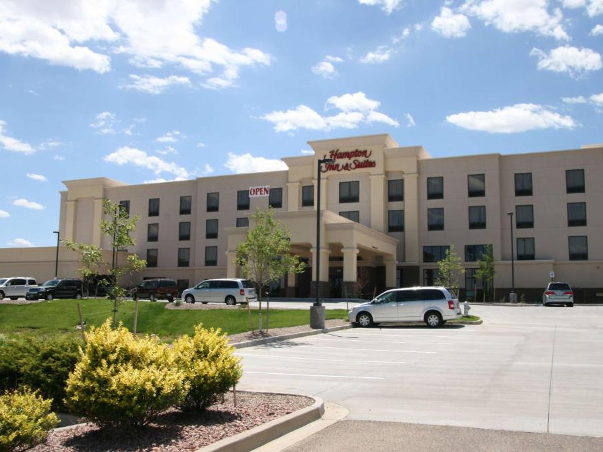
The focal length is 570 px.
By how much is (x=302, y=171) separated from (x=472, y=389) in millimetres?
47509

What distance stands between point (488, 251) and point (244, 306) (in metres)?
26.2

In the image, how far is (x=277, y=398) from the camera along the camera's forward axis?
9.10 meters

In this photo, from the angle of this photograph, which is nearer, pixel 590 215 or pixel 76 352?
pixel 76 352

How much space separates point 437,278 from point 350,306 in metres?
10.1

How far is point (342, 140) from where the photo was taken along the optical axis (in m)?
55.5

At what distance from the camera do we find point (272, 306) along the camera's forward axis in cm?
3440

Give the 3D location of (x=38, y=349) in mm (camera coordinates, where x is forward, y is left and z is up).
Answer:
(8242, 3844, -1806)

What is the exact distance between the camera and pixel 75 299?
38.0 meters

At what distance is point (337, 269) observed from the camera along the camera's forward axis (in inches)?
2085

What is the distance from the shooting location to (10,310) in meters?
29.5

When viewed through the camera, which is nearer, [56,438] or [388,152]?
[56,438]

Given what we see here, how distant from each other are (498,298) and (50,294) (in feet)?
122

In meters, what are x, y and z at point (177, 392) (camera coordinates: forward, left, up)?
(6.45, 1.42, -1.90)

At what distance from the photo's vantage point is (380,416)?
8278mm

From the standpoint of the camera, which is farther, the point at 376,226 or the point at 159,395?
the point at 376,226

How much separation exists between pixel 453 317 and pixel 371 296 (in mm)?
25096

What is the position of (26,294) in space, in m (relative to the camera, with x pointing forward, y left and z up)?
(41.82, 20.34, -5.05)

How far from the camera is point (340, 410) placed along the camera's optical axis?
8.67 meters

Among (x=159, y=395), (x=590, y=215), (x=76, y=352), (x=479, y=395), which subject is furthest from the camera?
(x=590, y=215)

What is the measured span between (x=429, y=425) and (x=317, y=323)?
15.7m

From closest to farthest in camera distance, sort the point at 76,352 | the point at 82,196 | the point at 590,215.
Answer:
the point at 76,352 < the point at 590,215 < the point at 82,196

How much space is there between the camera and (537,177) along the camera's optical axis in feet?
168
